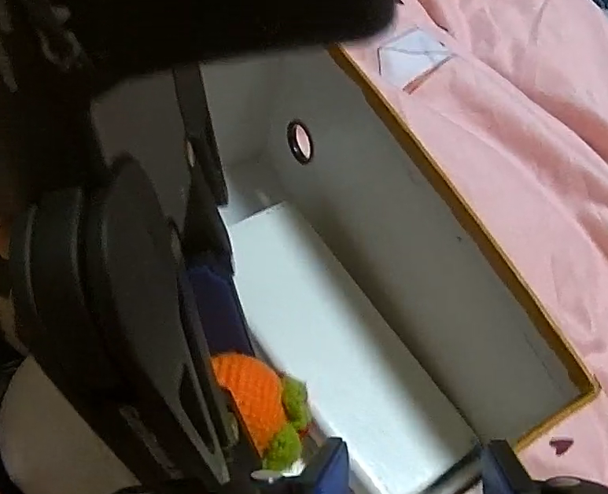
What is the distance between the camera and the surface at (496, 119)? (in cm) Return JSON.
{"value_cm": 49.9}
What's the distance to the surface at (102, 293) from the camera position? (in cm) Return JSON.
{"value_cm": 8.9}
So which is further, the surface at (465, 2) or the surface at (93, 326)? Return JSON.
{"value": "surface at (465, 2)"}
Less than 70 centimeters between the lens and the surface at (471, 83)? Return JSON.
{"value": true}
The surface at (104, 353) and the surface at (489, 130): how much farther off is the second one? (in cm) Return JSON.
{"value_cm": 40.2}
